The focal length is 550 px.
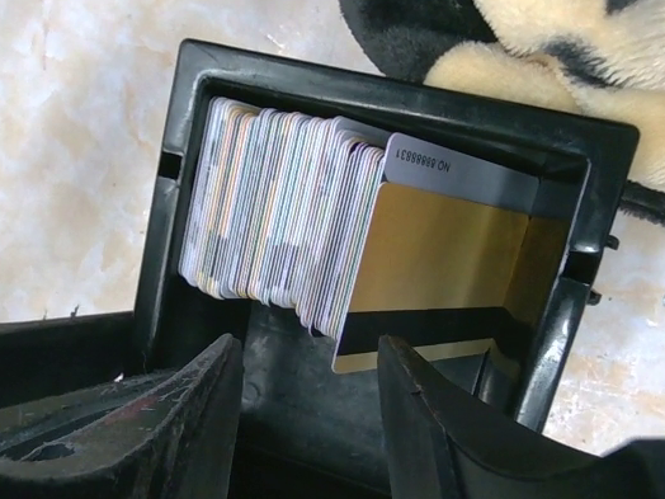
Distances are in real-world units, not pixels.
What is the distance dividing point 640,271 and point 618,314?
18 millimetres

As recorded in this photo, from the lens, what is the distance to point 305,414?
0.775ft

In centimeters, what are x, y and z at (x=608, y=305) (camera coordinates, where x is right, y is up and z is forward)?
(10.3, -2.1, 20.4)

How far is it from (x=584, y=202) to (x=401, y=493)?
0.258 feet

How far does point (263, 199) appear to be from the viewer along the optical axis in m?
0.153

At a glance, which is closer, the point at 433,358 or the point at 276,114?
the point at 276,114

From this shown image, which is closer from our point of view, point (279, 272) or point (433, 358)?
point (279, 272)

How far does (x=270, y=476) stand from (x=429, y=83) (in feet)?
0.555

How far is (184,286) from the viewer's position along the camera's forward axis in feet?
0.549

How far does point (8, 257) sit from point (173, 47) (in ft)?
0.426

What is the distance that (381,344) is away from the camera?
0.447 feet

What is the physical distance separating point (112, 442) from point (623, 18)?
114mm

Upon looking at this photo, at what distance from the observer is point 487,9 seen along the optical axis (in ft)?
0.444

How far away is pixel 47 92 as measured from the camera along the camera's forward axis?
249 millimetres

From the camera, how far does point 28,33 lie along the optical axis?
0.812 ft

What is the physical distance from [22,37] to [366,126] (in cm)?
19.1

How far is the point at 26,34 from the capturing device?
0.814ft

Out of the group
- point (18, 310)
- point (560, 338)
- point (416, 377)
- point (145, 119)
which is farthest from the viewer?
point (18, 310)

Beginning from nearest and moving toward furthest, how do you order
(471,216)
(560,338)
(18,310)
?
1. (560,338)
2. (471,216)
3. (18,310)

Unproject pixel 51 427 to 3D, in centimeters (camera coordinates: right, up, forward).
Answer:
(-6.2, -3.9, 11.9)

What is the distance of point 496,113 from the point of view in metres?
0.135

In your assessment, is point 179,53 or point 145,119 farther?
point 145,119

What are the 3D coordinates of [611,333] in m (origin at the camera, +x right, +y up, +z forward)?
(0.104, -0.031, 0.205)
